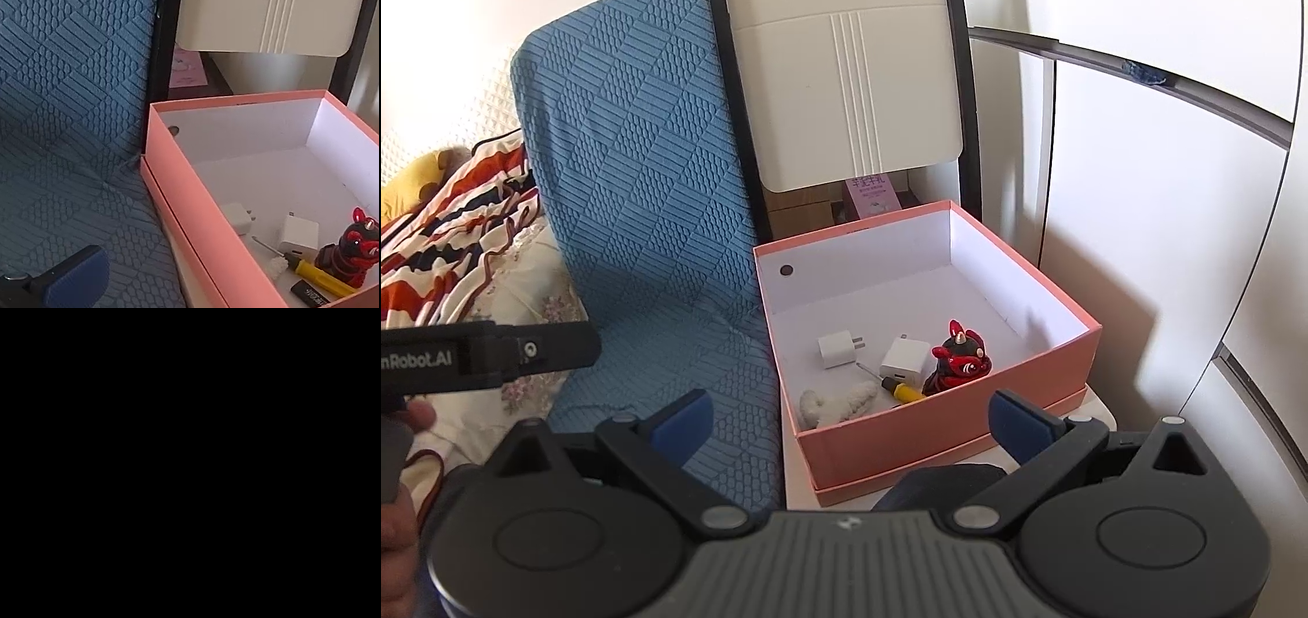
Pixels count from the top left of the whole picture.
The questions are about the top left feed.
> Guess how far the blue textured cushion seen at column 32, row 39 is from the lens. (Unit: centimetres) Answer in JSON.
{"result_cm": 52.4}
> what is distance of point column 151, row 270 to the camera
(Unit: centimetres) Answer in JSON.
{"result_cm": 48.2}
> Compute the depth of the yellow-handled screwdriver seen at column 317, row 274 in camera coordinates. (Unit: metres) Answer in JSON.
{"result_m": 0.484}
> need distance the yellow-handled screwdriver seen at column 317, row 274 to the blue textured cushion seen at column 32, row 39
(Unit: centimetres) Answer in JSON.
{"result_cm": 47.4}
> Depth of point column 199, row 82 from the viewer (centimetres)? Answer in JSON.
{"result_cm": 126.3}
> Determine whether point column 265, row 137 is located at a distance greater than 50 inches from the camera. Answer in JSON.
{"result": false}
